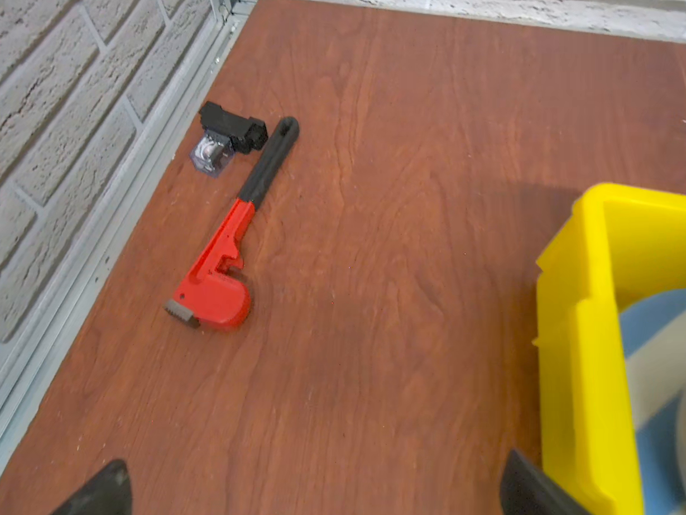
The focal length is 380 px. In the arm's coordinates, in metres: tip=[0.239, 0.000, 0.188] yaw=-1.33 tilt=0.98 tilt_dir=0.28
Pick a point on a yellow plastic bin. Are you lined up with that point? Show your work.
Yellow plastic bin: pixel (637, 244)
Where the gripper would land if lowered straight down: (327, 481)
Error right in the picture ~ 0.203 m
Error up in the picture ~ 0.122 m
Picture right, in the arm's axes = (cos(yaw), sin(yaw)) = (cos(-1.33), sin(-1.33)) = (0.238, -0.971)
Picture up, in the arm's axes = (-sin(yaw), cos(yaw)) = (0.971, 0.238)
Move = error right * picture right + error up * picture up = 0.203 * (0.238, -0.971) + 0.122 * (0.971, 0.238) = (0.167, -0.168) m
Target = tip + move = (0.239, 0.000) + (0.167, -0.168) = (0.406, -0.168) m
Distance to move = sqrt(0.167**2 + (-0.168)**2) = 0.237 m
Lined up (within 0.02 m)? 0.237 >= 0.02, so no
